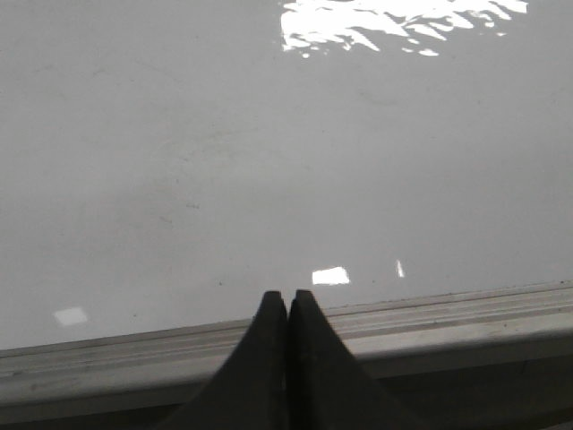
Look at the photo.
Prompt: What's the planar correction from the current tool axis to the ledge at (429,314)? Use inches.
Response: To line the gripper up with the ledge at (429,314) in its own frame, it should move 2.3 in to the right and 1.4 in down.

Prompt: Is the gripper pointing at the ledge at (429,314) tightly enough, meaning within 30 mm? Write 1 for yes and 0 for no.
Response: 0

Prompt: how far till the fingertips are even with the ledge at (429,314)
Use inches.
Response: The fingertips would come level with the ledge at (429,314) after a forward move of 2.1 in.

